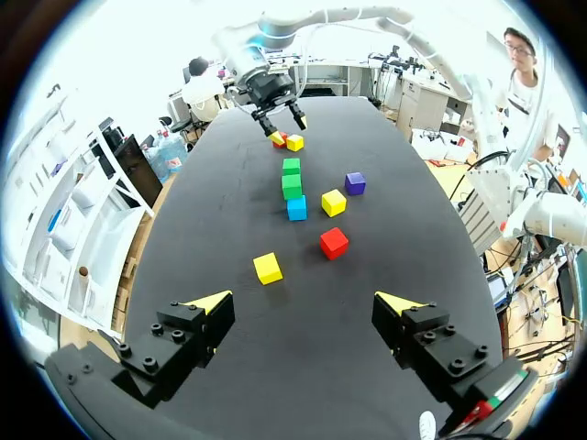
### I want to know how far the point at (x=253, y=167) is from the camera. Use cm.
43.6 centimetres

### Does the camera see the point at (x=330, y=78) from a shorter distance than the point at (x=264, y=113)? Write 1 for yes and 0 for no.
0

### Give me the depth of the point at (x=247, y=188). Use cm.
39.1 centimetres

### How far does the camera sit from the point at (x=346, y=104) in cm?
67.3 centimetres

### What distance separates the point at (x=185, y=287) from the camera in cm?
26.3 centimetres

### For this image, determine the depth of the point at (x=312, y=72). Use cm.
223.1 centimetres

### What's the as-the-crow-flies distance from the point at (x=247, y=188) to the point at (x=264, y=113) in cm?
18.7 centimetres

